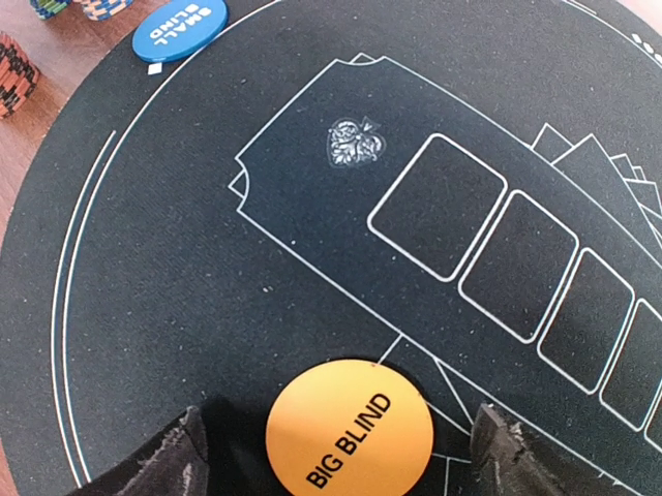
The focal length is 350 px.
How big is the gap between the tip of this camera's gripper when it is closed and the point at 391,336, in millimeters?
33

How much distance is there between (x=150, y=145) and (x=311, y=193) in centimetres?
6.8

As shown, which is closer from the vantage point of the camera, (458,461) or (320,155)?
(458,461)

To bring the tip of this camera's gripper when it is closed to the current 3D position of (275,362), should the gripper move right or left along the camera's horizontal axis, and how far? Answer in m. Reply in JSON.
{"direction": "left", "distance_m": 0.020}

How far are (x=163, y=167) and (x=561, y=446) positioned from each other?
0.174 metres

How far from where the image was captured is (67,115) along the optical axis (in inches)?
4.95

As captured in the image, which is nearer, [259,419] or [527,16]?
[259,419]

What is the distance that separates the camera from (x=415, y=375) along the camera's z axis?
9.8cm

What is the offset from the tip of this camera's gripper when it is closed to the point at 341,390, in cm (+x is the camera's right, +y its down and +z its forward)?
(0.0, -1.3, 0.2)

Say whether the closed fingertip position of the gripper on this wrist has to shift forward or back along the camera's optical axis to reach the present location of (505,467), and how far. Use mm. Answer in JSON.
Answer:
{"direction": "back", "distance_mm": 25}

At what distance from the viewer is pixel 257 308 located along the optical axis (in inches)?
4.09

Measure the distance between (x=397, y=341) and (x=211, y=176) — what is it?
0.082 metres

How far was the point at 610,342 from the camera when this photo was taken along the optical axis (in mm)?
99

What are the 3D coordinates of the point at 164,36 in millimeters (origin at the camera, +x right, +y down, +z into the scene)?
(-81, -98, 132)

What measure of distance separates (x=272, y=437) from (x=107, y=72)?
173 mm

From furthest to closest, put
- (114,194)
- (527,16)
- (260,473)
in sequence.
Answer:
(527,16) → (114,194) → (260,473)

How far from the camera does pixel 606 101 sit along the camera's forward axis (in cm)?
12.7

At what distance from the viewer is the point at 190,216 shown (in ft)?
0.366

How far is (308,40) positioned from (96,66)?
11.0 cm

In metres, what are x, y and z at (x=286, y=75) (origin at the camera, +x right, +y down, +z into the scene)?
(-0.020, -0.067, 0.127)

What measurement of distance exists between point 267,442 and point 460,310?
7.1 cm

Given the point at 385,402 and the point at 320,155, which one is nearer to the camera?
the point at 385,402

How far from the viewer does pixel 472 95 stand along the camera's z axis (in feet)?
0.409

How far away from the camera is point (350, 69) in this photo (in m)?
0.128

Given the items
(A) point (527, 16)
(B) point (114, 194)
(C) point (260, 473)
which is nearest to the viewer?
(C) point (260, 473)

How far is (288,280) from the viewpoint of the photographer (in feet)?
0.348

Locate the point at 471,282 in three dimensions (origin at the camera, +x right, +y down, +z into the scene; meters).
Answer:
(0.043, 0.012, 0.106)
